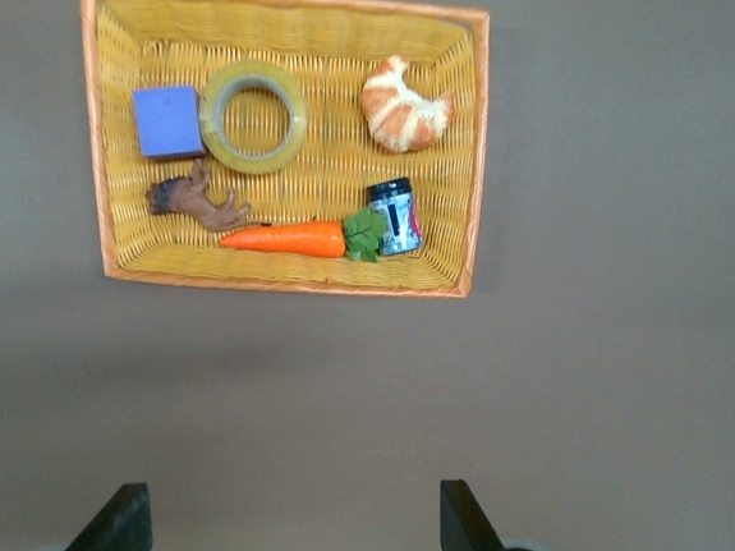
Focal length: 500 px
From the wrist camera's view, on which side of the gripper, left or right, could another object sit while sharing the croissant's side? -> right
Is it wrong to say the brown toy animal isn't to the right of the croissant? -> no
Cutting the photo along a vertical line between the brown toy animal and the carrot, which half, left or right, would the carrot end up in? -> right
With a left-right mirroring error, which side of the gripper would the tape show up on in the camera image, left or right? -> right
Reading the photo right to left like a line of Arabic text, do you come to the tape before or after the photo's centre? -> after
